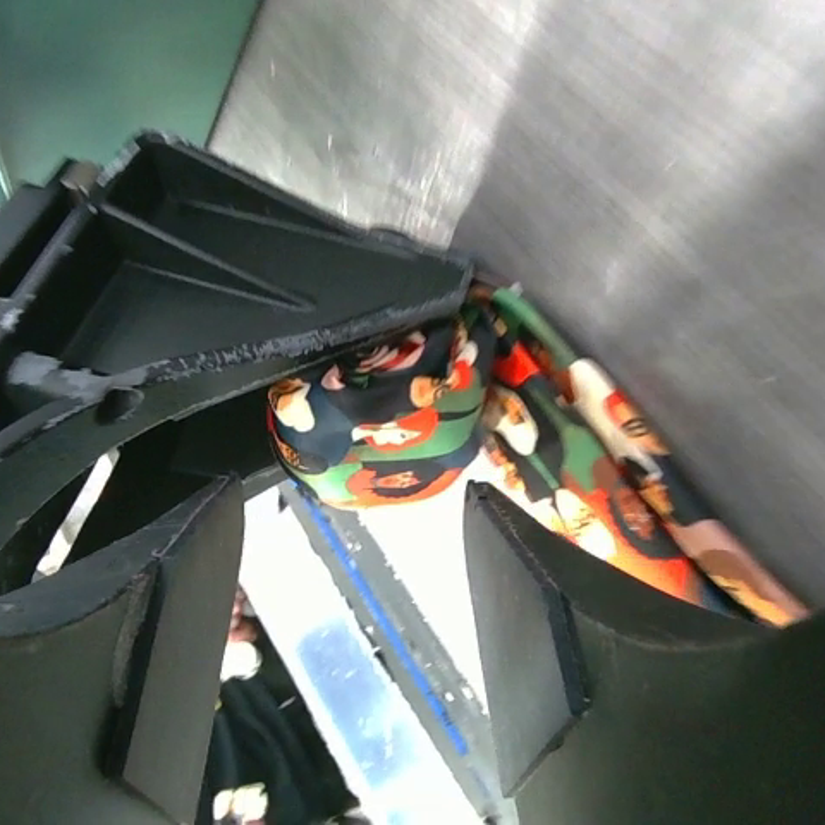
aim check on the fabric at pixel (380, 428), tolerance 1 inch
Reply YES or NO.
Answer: YES
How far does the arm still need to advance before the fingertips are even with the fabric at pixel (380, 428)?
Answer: Around 1 centimeter forward.
